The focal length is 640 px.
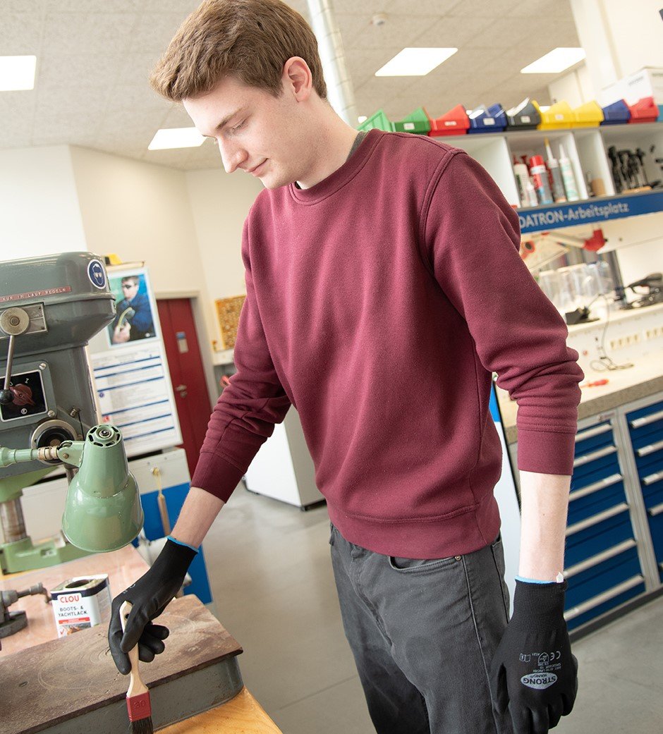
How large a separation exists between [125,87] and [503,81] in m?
4.23

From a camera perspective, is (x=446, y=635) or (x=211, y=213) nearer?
(x=446, y=635)

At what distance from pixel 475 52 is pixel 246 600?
5.50 meters

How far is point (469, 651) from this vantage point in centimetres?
93

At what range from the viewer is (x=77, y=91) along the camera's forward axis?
17.3ft

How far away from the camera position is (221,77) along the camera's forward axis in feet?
2.98

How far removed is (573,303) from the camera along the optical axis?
3.45 m

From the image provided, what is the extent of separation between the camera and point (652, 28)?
4.67 metres

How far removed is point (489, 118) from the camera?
2.87 m

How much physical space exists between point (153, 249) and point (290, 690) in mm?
5722

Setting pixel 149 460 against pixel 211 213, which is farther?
pixel 211 213

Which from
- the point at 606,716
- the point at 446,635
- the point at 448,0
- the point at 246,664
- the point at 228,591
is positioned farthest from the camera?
the point at 448,0

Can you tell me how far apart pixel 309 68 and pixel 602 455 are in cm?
212

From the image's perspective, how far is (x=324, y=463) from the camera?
110 cm

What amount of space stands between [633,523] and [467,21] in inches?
185

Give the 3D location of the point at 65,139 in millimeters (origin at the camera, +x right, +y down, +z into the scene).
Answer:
(-2599, -2223, 6234)

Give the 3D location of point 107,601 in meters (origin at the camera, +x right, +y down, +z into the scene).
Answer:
(-0.47, 0.49, 1.34)

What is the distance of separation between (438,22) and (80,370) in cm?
544

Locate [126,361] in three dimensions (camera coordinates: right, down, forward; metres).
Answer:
(-1.05, -0.03, 3.28)

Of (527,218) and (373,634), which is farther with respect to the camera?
(527,218)

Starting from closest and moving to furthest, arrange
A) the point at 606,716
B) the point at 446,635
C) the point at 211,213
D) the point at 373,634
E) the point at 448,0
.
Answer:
the point at 446,635 → the point at 373,634 → the point at 606,716 → the point at 448,0 → the point at 211,213

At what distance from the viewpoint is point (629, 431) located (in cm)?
266

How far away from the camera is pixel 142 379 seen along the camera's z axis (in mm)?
3297
